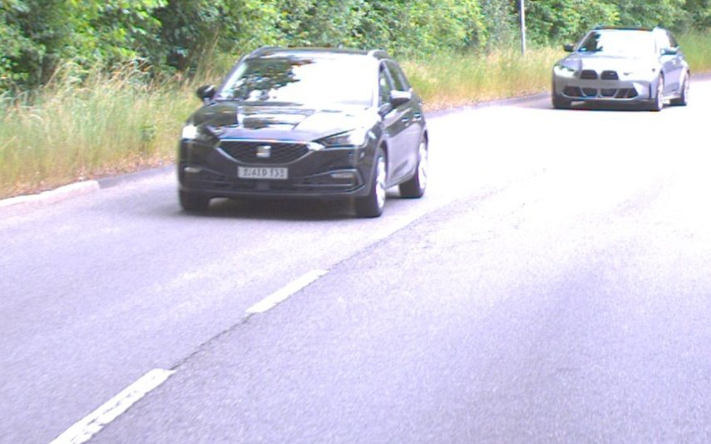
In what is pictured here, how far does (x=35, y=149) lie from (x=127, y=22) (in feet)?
26.0

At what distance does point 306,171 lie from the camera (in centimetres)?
2490

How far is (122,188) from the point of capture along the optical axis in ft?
89.4

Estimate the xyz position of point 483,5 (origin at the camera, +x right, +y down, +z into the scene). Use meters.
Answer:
(2.23, -3.74, 49.48)

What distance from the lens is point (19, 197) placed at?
24.4m

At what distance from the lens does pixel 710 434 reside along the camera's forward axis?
11.7 m

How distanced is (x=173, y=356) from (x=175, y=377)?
806mm

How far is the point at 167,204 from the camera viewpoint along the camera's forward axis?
84.5 ft

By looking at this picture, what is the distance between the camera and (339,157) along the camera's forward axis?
24.9m

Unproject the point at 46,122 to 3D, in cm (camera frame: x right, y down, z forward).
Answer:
(-286, -91, 2653)

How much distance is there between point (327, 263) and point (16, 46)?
7625 millimetres

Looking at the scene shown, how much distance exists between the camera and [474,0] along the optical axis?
49149 mm

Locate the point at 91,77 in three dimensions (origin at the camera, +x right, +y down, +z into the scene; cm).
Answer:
(-272, -148, 2942)

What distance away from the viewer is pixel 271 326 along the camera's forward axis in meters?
16.1

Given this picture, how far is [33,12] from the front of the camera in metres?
28.4

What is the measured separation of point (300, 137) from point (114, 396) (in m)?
12.4
